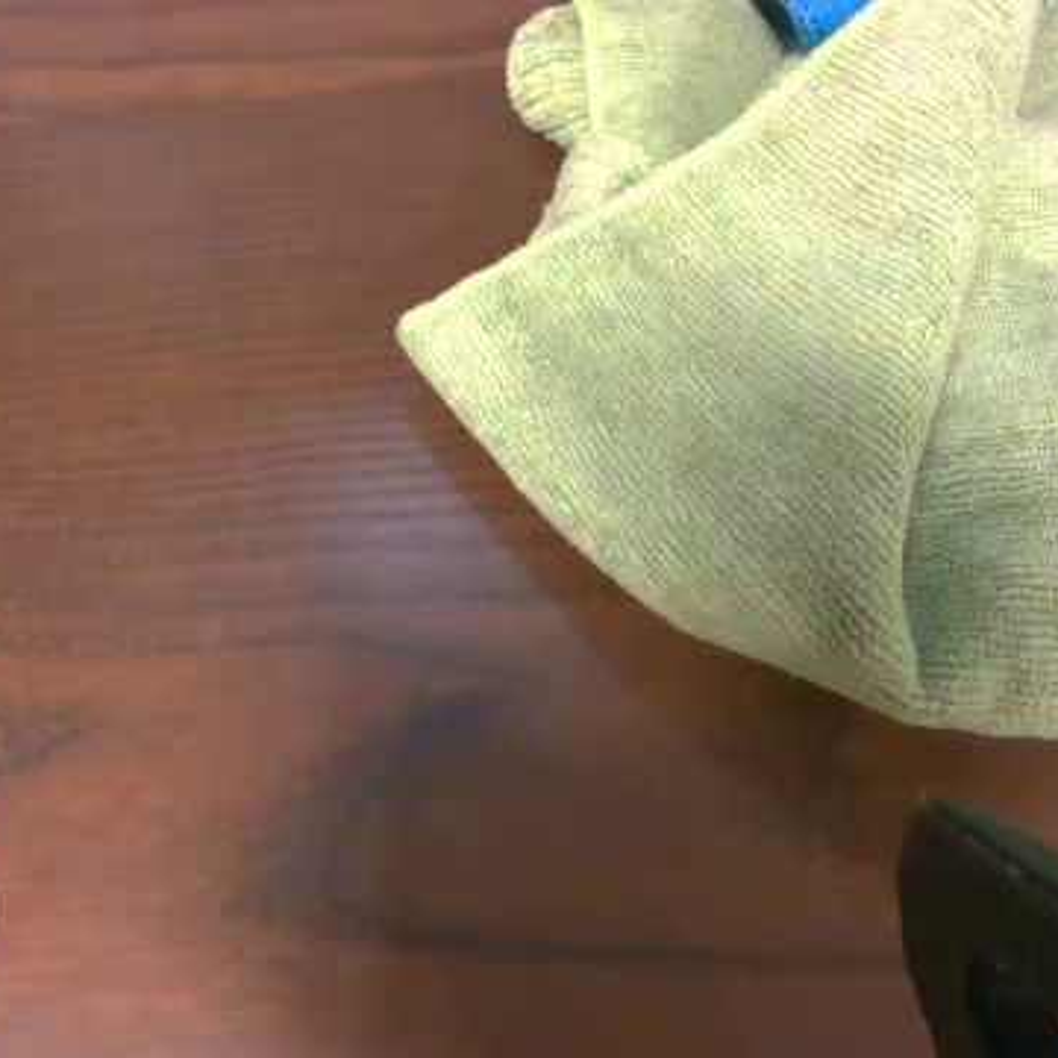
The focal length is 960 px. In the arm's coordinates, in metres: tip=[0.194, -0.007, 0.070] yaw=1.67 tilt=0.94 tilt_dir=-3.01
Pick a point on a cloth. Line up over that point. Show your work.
Cloth: at (906, 362)
Spot straight below the gripper: (443, 955)
Error right in the picture ≈ 0.084 m
Error up in the picture ≈ 0.095 m
Picture right, in the arm's axes = (cos(yaw), sin(yaw)) = (cos(1.67), sin(1.67)) = (-0.099, 0.995)
Picture up, in the arm's axes = (-sin(yaw), cos(yaw)) = (-0.995, -0.099)
Move = error right * picture right + error up * picture up = 0.084 * (-0.099, 0.995) + 0.095 * (-0.995, -0.099) = (-0.103, 0.074) m
New position = tip + move = (0.194, -0.007) + (-0.103, 0.074) = (0.091, 0.067) m
Length of the move = sqrt((-0.103)^2 + 0.074^2) = 0.127 m
Lined up to begin with (within 0.02 m)? 0.127 >= 0.02, so no
